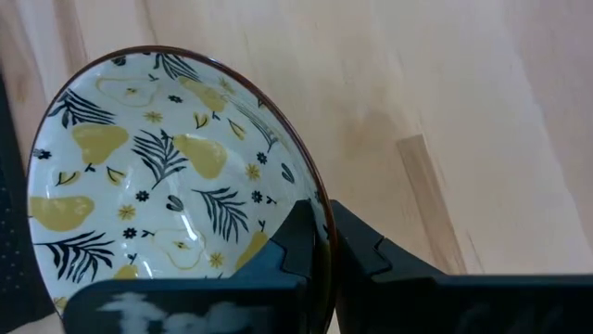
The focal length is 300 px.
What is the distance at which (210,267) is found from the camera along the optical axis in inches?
5.49

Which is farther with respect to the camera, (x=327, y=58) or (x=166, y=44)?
(x=166, y=44)

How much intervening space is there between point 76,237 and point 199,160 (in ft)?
0.20

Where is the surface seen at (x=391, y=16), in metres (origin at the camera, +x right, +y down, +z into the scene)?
(0.043, -0.067, 0.135)

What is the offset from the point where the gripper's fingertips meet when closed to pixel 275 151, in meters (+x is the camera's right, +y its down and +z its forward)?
(-0.018, -0.024, 0.008)

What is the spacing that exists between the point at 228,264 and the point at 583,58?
0.545ft

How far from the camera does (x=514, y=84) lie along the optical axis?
0.394 feet

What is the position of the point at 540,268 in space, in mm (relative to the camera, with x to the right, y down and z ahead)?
(98, 41, 119)

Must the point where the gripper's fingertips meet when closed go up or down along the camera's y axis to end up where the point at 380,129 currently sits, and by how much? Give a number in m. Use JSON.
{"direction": "up", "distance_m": 0.035}

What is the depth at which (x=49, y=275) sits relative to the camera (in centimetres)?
11.8

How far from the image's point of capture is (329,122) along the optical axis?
5.71 inches

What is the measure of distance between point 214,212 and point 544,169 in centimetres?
13.9

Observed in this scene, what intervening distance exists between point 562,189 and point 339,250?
0.326ft

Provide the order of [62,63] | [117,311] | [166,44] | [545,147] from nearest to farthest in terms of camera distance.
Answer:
[117,311] < [545,147] < [166,44] < [62,63]

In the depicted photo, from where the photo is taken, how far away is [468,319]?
0.04 metres

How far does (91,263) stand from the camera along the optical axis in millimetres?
127

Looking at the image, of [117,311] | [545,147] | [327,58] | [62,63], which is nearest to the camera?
[117,311]

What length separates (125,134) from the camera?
12.2 centimetres

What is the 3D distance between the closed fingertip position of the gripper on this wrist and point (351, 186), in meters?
0.04

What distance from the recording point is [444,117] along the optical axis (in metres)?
0.13

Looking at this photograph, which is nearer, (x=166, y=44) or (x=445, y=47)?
(x=445, y=47)

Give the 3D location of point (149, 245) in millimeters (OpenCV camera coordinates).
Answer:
(-67, 37, 138)

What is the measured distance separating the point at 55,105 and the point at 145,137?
0.03 meters

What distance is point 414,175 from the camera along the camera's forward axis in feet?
0.44

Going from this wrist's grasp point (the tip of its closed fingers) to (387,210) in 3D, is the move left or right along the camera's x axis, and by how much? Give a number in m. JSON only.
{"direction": "right", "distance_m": 0.032}

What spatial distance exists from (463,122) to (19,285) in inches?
11.65

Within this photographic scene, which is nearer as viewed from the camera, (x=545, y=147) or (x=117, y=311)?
(x=117, y=311)
